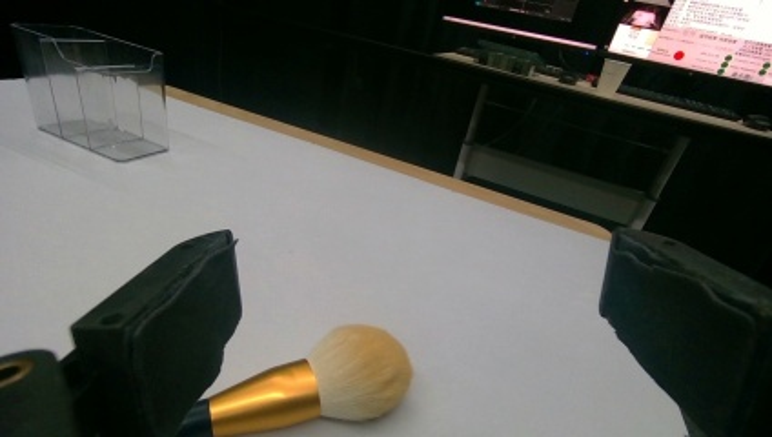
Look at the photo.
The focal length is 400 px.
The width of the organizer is 132 mm.
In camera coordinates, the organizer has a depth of 351 mm.
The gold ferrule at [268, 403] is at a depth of 175 mm.
